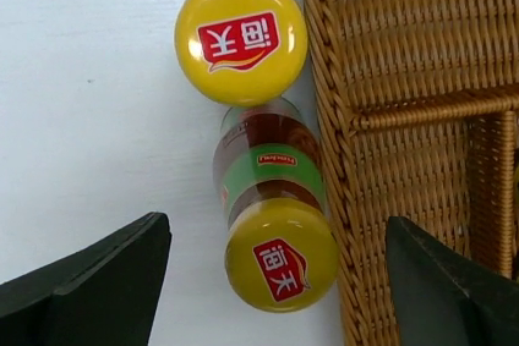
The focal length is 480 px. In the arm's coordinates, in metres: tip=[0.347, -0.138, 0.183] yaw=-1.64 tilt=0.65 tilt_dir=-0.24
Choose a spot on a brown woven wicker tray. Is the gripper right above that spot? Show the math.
Brown woven wicker tray: at (492, 14)
Going straight down, the gripper lands at: (274, 226)
Offset right in the picture: about 0.151 m
Offset up in the picture: about 0.075 m
Picture right, in the arm's axes = (cos(yaw), sin(yaw)) = (cos(-1.64), sin(-1.64)) = (-0.069, -0.998)
Picture up, in the arm's axes = (-sin(yaw), cos(yaw)) = (0.998, -0.069)
Move = offset right * picture right + offset up * picture up = 0.151 * (-0.069, -0.998) + 0.075 * (0.998, -0.069) = (0.064, -0.156) m
Target = tip + move = (0.347, -0.138) + (0.064, -0.156) = (0.411, -0.294) m
Distance to move = sqrt(0.064^2 + (-0.156)^2) = 0.169 m
Lined up (within 0.02 m)? 0.169 >= 0.02, so no
